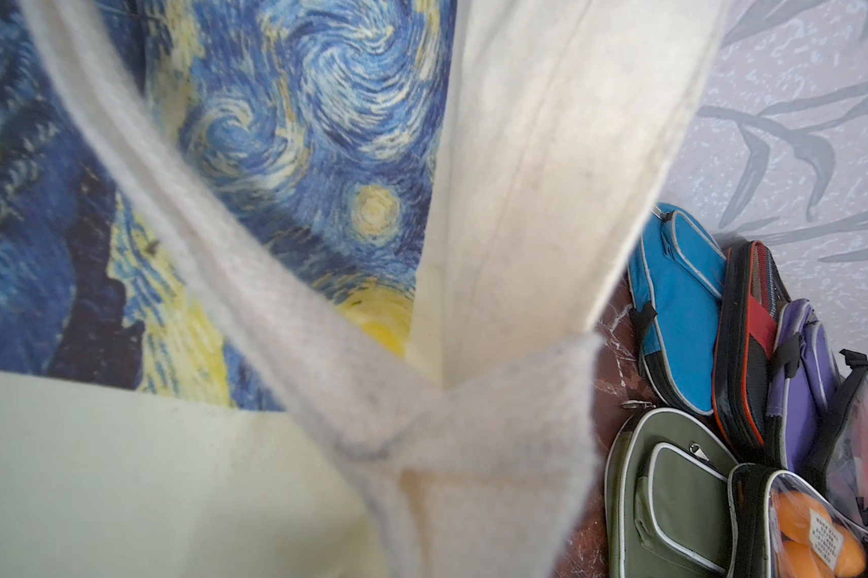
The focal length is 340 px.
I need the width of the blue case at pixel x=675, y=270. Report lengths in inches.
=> 4.2
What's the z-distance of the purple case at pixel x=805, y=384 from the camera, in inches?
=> 15.8
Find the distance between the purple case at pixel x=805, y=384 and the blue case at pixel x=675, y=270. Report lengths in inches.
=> 7.8
